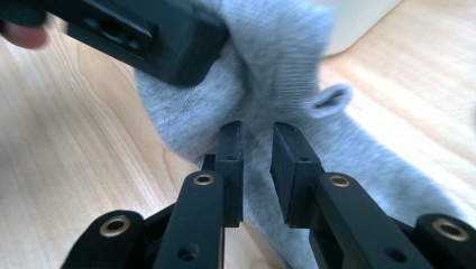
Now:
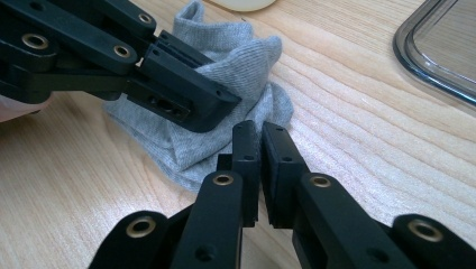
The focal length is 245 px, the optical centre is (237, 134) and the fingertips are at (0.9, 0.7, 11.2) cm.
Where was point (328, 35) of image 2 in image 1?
[407, 94]
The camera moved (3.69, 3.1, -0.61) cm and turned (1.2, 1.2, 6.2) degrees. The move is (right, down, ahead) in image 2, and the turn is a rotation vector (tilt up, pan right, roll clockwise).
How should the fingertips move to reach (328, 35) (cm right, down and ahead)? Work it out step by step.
In image 1: (407, 94)
Lens distortion: small
Without the rotation = (407, 94) rotated by (-1.2, -1.2, -6.2) degrees = (394, 82)
Disparity in x = 394 − 328 = 66 px
Pixels from centre = 394 − 237 = 157 px
Depth = (focal length × move right − pixels from centre × move ahead) / disparity = (245 × 3.69 − 157 × (-0.61)) / 66 = (904.05 − (-95.77)) / 66 = 999.82 / 66 = 15.1 cm
Right of the camera = (x − centre x) × depth / focal length = (328 − 237) × 15.1 / 245 = 5.6 cm
Down from the camera = (y − centre y) × depth / focal length = (35 − 134) × 15.1 / 245 = -6.1 cm
From the fingertips = (right, down, depth) − fingertips = (5.6, -6.1, 15.1) − (0.9, 0.7, 11.2) = (4.7, -6.8, 3.9) cm
Between the fingers? no
